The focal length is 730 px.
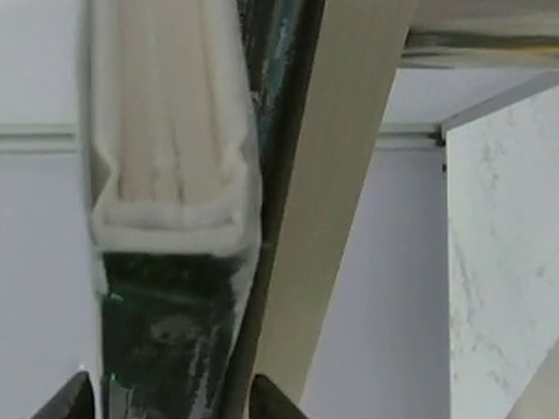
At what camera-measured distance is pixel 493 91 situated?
0.767 metres

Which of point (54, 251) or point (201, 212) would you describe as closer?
point (201, 212)

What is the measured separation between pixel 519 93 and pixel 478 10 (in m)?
0.623

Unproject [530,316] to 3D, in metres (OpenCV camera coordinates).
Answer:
(0.227, 0.100, 0.694)

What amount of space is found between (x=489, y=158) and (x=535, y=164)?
0.271 ft

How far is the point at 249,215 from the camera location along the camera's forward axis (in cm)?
5.5

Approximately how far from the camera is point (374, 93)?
0.132 m

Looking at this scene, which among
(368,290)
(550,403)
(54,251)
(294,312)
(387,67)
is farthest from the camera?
(368,290)

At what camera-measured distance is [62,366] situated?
0.819 metres

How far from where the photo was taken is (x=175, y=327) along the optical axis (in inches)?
2.52

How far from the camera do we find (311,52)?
0.126m

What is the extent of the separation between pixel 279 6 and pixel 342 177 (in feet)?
0.128

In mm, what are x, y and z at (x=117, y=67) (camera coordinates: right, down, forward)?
(-13, -12, 59)

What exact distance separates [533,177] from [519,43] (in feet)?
1.904

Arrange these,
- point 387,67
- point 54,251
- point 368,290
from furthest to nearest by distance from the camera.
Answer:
point 368,290
point 54,251
point 387,67

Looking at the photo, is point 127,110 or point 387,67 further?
point 387,67

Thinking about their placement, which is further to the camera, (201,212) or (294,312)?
(294,312)

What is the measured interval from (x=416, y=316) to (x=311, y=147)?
2.699 feet

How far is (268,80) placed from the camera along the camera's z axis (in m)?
0.125

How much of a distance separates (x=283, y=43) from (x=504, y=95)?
26.61 inches

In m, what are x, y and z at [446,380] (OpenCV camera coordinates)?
(0.206, 0.215, 0.923)

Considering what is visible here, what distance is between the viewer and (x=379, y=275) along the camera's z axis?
0.922 metres

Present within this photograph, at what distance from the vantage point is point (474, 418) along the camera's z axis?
2.577 feet
